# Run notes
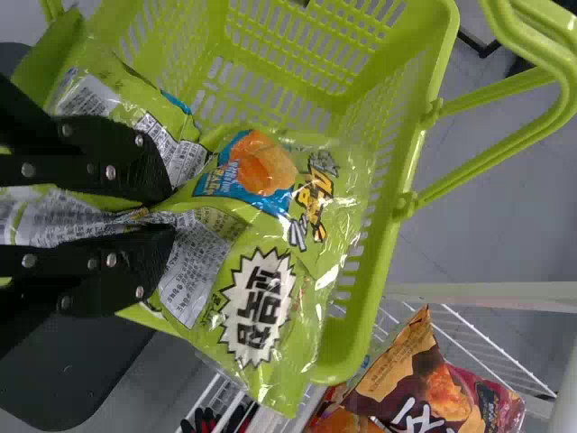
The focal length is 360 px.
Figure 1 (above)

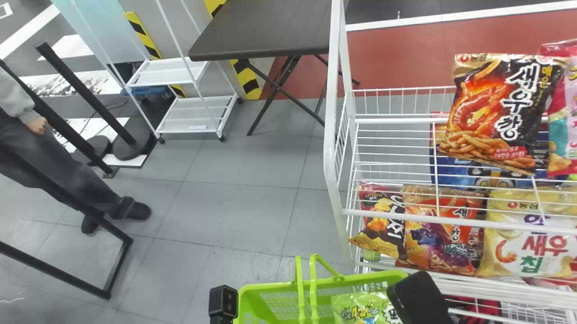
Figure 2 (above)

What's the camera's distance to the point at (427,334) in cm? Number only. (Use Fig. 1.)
39.8
